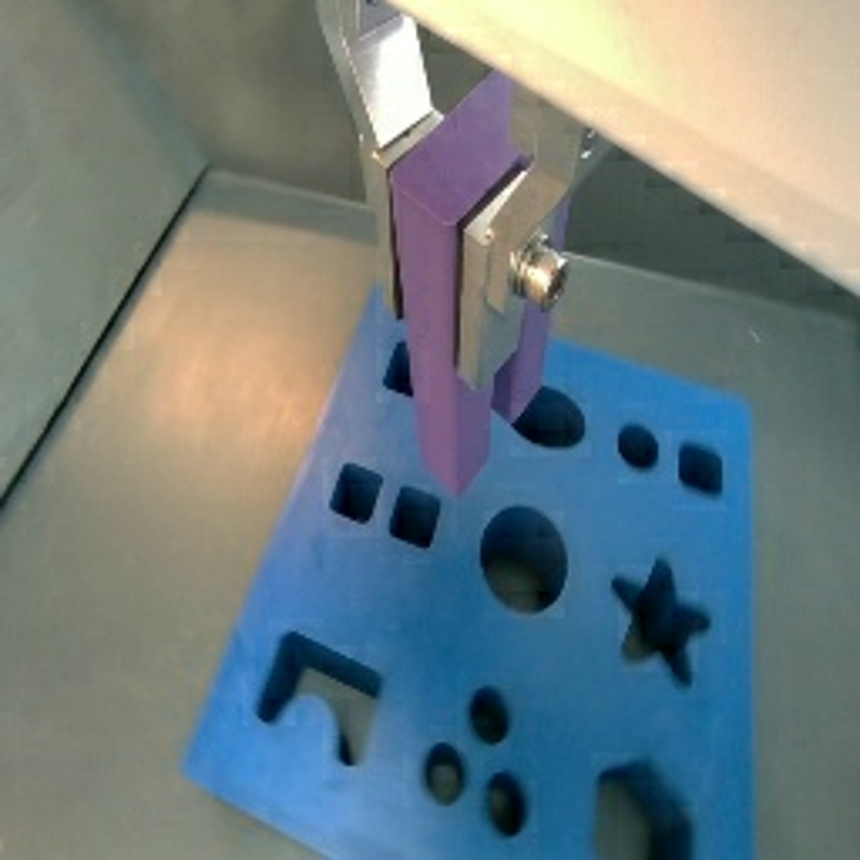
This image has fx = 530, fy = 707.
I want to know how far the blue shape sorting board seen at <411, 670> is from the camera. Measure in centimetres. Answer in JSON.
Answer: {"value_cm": 23.9}
